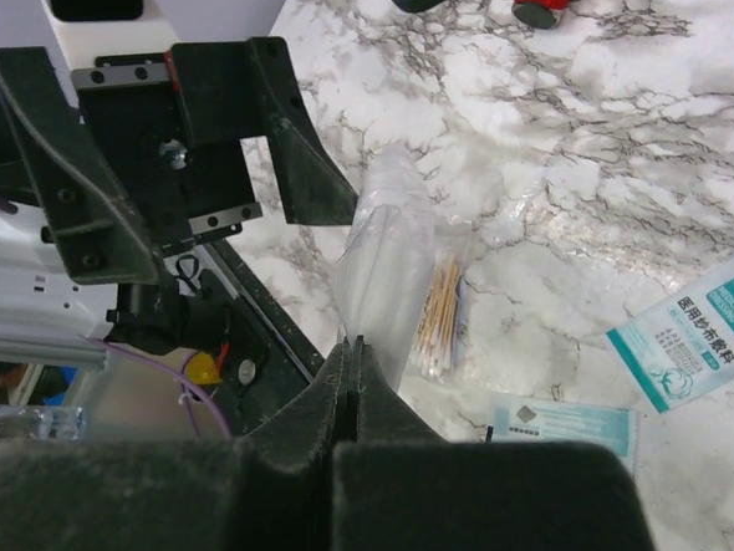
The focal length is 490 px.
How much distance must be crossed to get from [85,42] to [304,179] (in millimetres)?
120

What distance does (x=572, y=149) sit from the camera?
14.49 inches

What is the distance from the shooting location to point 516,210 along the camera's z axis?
38.8 centimetres

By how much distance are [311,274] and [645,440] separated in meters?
0.349

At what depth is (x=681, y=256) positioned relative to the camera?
30.4cm

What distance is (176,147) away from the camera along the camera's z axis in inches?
10.26

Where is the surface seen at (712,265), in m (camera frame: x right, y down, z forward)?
(0.211, -0.006, 0.292)

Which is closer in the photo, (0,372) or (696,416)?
(696,416)

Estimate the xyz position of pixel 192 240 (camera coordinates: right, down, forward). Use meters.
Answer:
(-0.091, -0.018, 0.256)

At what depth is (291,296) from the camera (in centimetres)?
54.8

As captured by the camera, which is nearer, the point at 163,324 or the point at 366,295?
the point at 366,295

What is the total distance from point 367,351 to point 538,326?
25.6 cm

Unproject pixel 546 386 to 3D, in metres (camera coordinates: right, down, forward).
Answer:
(0.127, 0.078, 0.341)

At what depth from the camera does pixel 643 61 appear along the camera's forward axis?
0.348 meters

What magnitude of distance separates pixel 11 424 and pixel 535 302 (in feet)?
2.703

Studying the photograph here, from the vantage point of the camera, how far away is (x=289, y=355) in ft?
1.734

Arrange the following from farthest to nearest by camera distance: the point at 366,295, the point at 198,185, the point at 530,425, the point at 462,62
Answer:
the point at 462,62, the point at 530,425, the point at 198,185, the point at 366,295

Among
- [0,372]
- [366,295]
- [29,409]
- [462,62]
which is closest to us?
[366,295]

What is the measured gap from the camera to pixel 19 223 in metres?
0.331

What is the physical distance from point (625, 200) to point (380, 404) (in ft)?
1.012

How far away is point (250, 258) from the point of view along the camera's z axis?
2.025 ft

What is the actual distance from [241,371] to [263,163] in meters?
0.270
